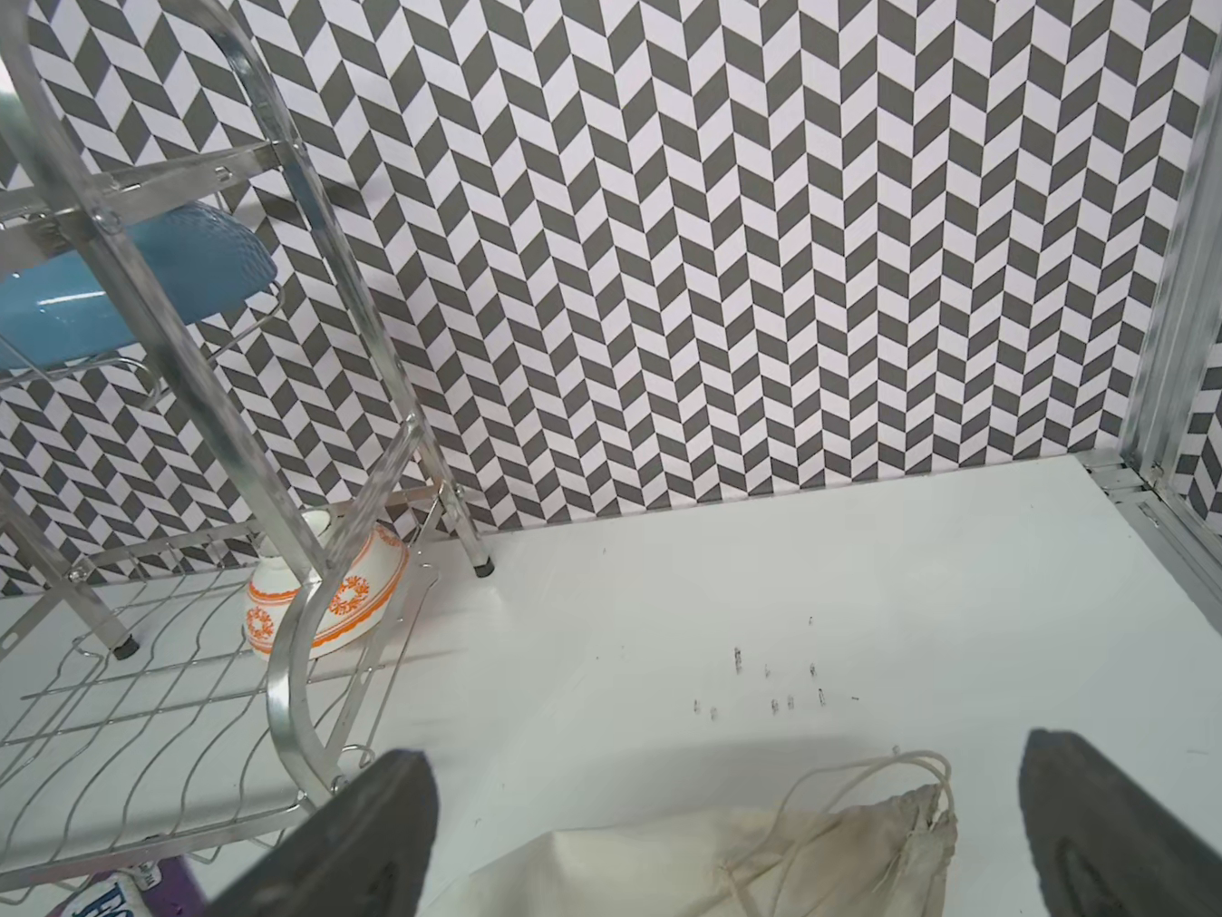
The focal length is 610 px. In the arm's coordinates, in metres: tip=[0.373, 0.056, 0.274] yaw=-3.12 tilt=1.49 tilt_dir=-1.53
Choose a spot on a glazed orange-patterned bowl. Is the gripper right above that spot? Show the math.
Glazed orange-patterned bowl: at (367, 586)
Spot straight below the gripper: below the picture
Offset right in the picture ≈ -0.275 m
Offset up in the picture ≈ 0.268 m
Picture right, in the arm's axes = (cos(yaw), sin(yaw)) = (cos(-3.12), sin(-3.12)) = (-1.000, -0.022)
Picture up, in the arm's axes = (-sin(yaw), cos(yaw)) = (0.022, -1.000)
Move = offset right × picture right + offset up × picture up = -0.275 × (-1.000, -0.022) + 0.268 × (0.022, -1.000) = (0.281, -0.262) m
Target = tip + move = (0.373, 0.056) + (0.281, -0.262) = (0.654, -0.206) m
Length of the move = √(0.281² + (-0.262)²) = 0.384 m
Lined up (within 0.02 m)? 0.384 ≥ 0.02, so no
